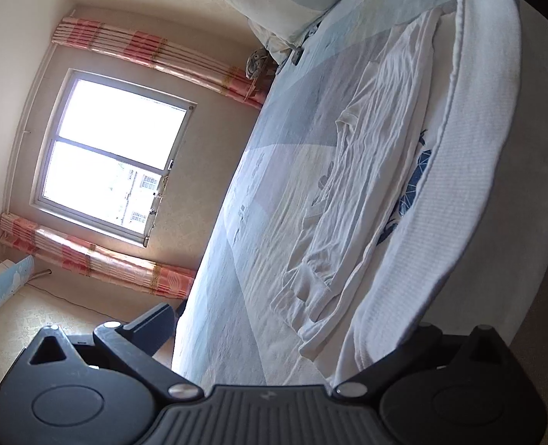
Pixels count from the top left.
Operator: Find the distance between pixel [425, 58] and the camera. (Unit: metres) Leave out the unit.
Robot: 0.231
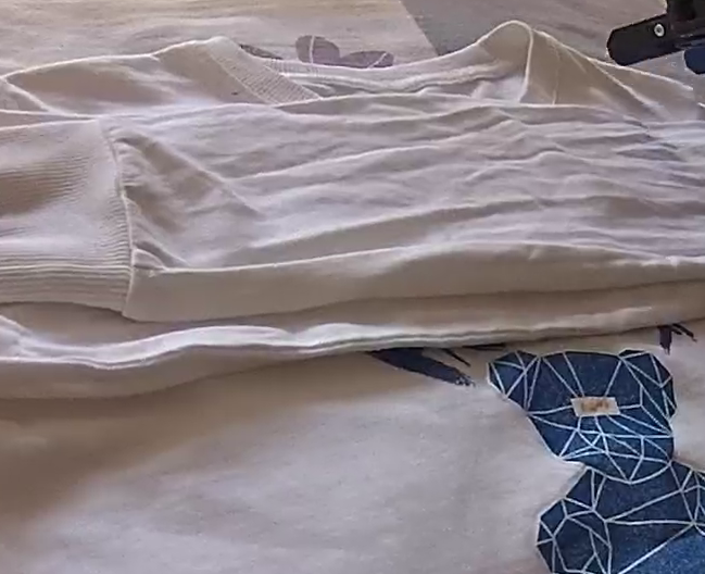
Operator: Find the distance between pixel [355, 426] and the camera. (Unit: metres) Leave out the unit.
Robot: 0.222
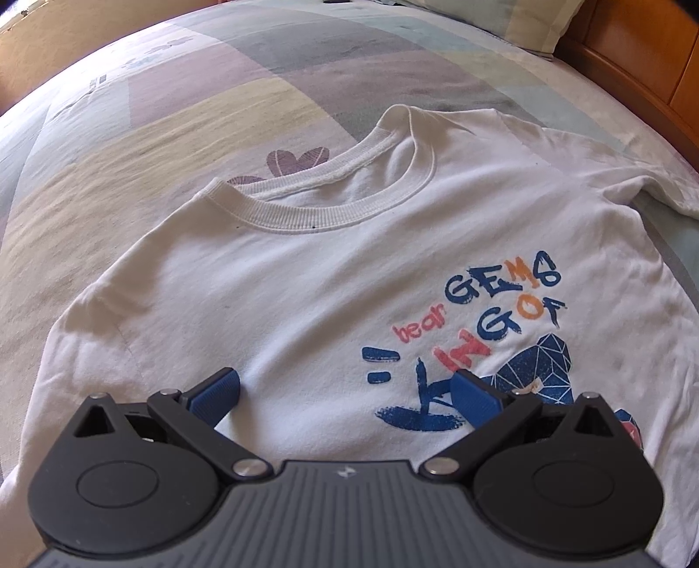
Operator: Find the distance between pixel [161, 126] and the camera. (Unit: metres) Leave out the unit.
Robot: 0.254
